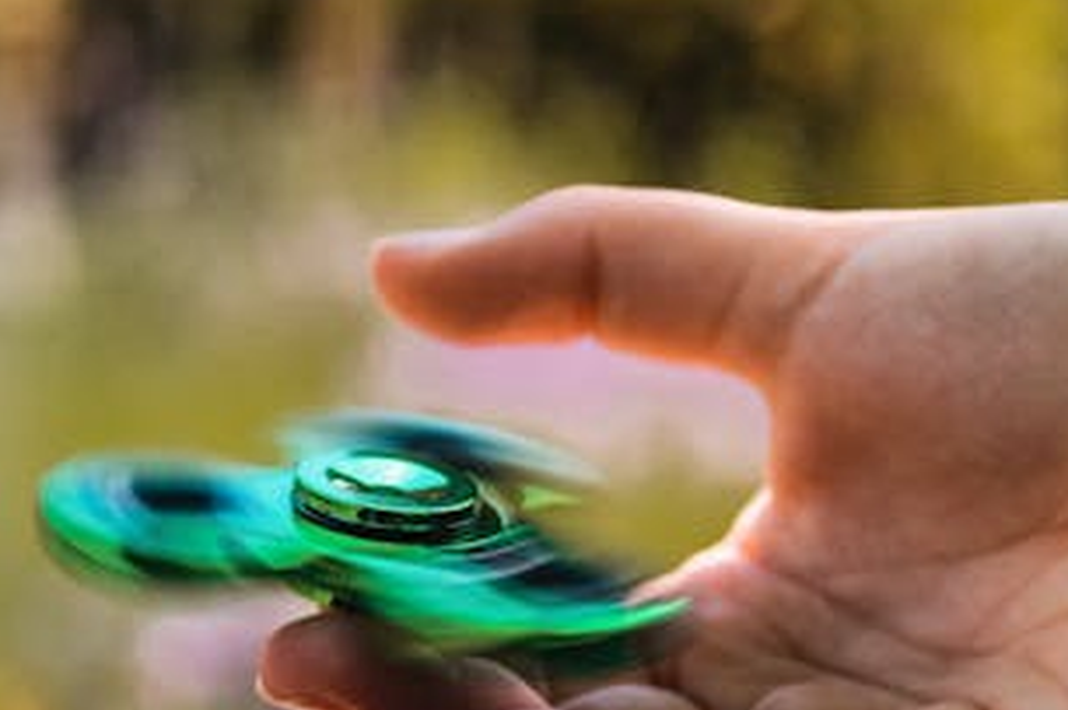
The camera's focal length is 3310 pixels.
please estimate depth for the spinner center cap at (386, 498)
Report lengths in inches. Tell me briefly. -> Roughly 14.9in from the viewpoint.
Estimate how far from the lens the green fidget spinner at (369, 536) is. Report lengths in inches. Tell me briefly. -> Somewhere near 14.6in.
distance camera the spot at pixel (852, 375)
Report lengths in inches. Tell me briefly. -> Depth: 16.8in.
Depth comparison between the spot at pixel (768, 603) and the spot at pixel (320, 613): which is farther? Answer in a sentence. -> It would be the spot at pixel (768, 603).
